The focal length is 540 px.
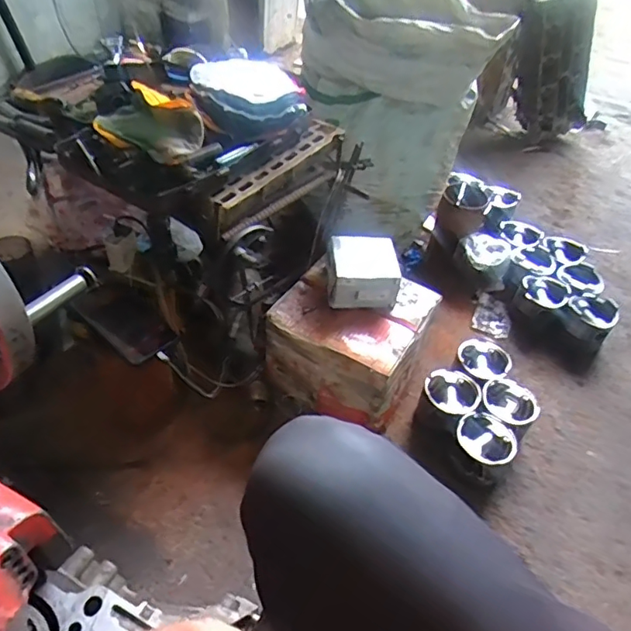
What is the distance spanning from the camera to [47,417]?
86.7 cm

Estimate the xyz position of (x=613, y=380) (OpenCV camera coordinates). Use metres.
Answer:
(0.580, 0.126, 1.043)

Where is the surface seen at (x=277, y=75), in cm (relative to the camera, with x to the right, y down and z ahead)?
(-5.8, -37.2, 83.2)

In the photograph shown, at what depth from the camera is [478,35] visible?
93.6 centimetres

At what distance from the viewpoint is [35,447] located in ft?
2.700

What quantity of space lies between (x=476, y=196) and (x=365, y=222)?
31.9 centimetres

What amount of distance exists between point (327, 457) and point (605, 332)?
901 mm

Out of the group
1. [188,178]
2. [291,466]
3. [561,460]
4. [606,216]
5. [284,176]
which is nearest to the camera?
[291,466]

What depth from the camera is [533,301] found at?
3.584ft

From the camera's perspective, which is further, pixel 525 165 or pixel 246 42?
pixel 246 42

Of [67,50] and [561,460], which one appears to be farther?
[67,50]

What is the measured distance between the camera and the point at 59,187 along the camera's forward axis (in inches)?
40.11

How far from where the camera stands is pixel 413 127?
1053mm

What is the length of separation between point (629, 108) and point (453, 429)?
1.694 metres

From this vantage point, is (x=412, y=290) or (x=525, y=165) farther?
(x=525, y=165)

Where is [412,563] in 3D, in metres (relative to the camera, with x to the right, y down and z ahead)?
(0.060, 0.152, 0.329)

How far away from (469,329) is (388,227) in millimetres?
277

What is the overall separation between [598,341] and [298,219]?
0.684m

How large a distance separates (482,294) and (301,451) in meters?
0.903

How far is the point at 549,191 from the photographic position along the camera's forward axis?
154.4 centimetres

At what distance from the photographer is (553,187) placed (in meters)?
1.560

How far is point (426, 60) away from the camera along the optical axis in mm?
945

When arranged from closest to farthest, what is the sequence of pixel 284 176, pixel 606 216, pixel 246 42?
pixel 284 176
pixel 606 216
pixel 246 42
